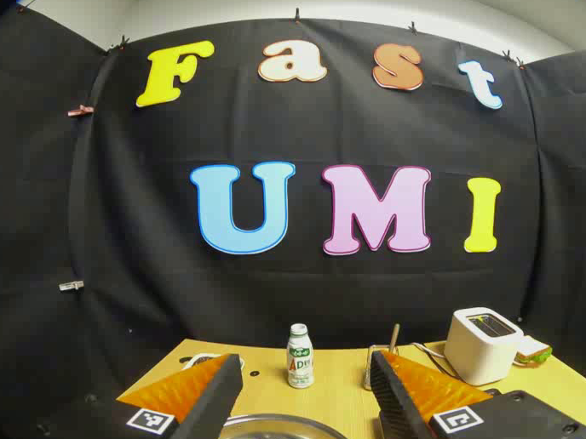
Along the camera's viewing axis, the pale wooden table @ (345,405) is 0.472 m out.
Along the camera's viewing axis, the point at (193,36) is 0.830 m out.
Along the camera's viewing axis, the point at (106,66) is 0.818 m out.
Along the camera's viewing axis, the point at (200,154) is 0.830 m out.
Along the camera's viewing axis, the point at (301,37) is 0.805 m out.
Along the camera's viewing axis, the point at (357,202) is 0.803 m out.
